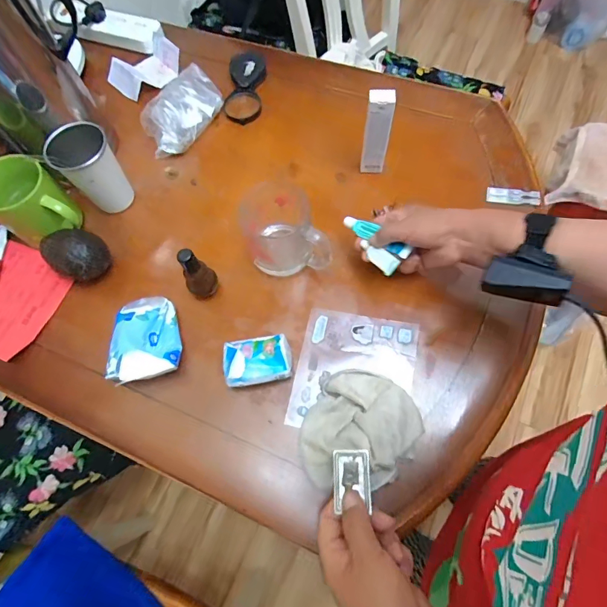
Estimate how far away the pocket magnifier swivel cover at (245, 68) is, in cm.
66.1
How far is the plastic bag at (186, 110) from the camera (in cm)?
61.2
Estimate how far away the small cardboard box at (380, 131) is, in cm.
52.9
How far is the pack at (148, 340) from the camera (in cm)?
48.8
